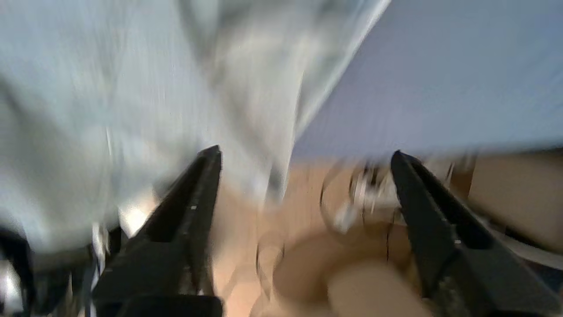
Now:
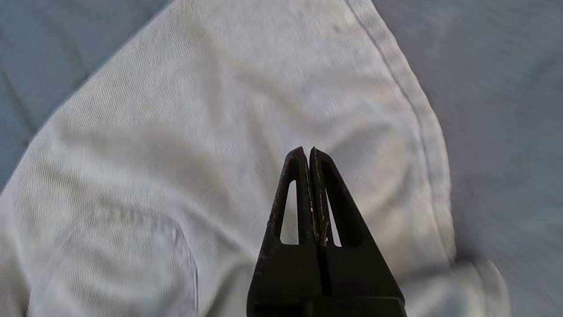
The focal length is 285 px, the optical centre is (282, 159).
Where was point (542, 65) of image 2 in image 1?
out of view
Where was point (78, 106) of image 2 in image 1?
out of view
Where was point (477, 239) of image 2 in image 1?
out of view
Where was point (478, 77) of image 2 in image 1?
out of view
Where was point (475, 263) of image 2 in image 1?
out of view
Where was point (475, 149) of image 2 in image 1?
out of view
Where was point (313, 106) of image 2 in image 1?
out of view
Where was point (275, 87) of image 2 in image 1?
out of view
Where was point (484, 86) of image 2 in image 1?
out of view
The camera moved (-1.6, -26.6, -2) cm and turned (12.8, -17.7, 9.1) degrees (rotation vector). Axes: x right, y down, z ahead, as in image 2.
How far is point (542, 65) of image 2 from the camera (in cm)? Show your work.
Match in image 1: out of view, so can't triangulate
Depth by eye ≈ 21.0 cm
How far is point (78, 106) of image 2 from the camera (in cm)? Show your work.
Match in image 1: out of view, so can't triangulate
Depth by eye ≈ 19.5 cm
